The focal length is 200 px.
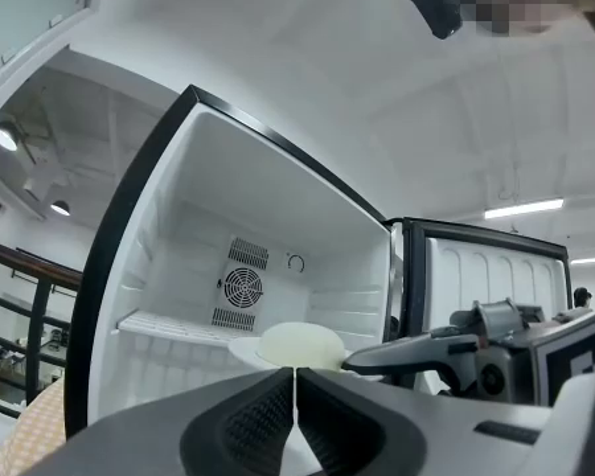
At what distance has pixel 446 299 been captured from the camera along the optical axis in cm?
28.6

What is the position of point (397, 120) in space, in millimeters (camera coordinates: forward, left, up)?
(2470, -1344, 1628)

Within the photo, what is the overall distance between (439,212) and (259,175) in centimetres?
434.7

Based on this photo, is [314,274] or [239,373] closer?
[239,373]

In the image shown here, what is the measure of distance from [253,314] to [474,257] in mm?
444

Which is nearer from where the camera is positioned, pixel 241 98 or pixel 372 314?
pixel 372 314

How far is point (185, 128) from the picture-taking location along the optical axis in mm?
179

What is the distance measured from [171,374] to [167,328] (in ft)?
0.588

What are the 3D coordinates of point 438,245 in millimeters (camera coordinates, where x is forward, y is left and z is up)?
(324, -255, -6)

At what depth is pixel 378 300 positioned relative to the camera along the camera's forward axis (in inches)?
13.03

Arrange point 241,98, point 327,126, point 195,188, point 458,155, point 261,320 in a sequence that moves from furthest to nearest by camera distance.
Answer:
1. point 458,155
2. point 327,126
3. point 241,98
4. point 261,320
5. point 195,188

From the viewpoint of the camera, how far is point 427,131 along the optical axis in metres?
2.463

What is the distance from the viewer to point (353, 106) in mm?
2410

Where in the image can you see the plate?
(247, 355)

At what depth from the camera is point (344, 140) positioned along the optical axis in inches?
88.53

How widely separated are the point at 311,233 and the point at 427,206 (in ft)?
13.086

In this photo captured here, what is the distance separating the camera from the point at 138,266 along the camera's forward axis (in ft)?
0.552

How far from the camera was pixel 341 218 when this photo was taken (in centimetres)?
35.4
